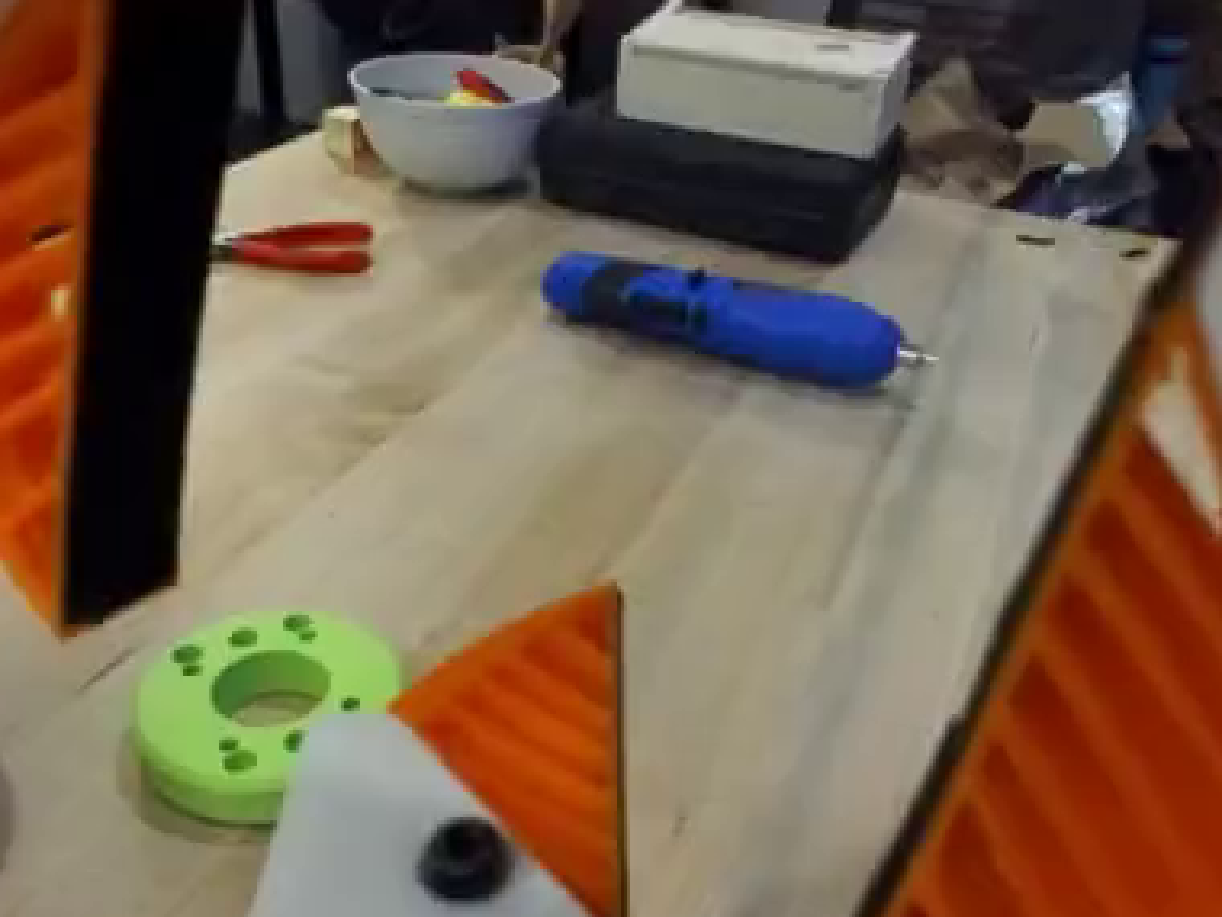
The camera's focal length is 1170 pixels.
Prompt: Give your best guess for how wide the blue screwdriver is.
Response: The blue screwdriver is roughly 45 millimeters across.

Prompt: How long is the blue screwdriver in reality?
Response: End to end, the blue screwdriver spans about 213 millimeters.

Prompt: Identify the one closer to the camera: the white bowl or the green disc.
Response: Measured from the camera, the closer of the white bowl and the green disc is the green disc.

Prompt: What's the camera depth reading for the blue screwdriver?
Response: The blue screwdriver sits 634 millimeters from the camera.

